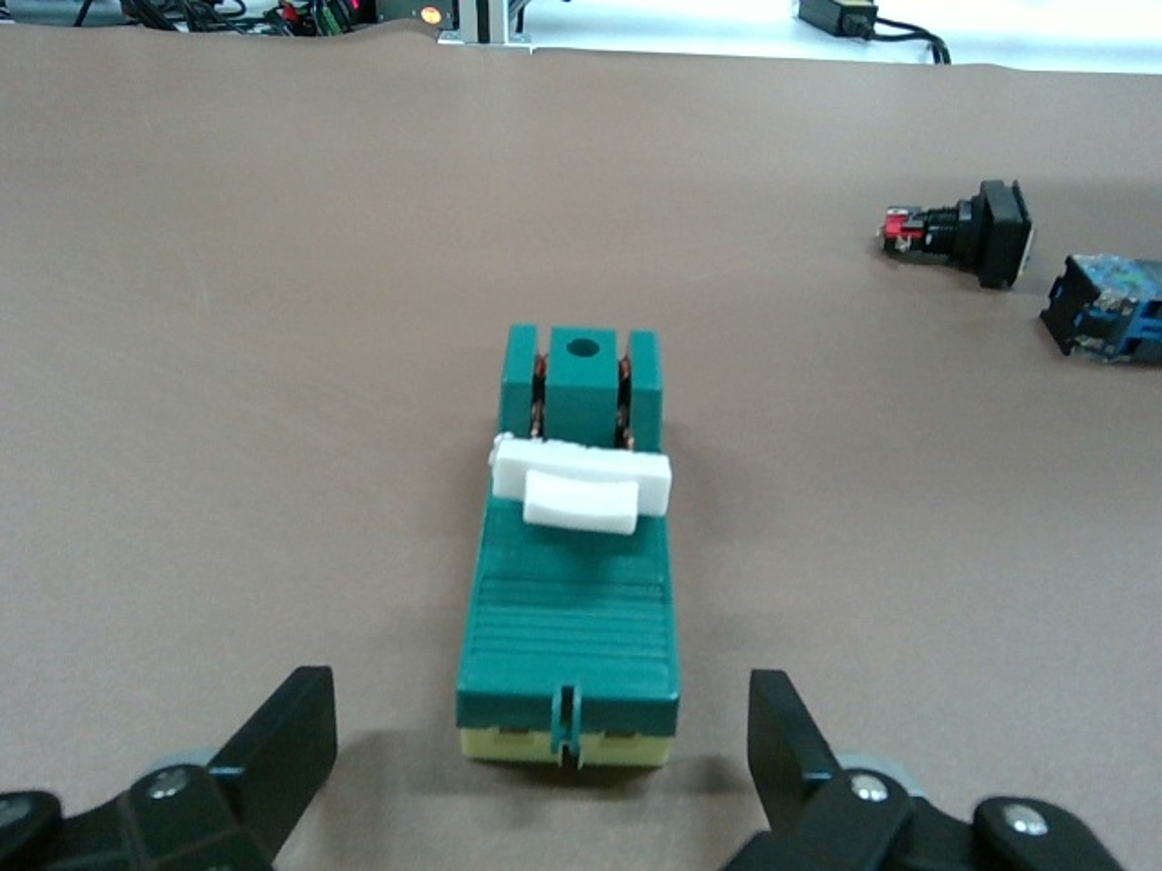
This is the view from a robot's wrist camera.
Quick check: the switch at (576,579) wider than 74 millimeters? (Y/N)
N
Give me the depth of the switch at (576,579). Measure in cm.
15.3 centimeters
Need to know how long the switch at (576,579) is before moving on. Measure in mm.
108 millimeters
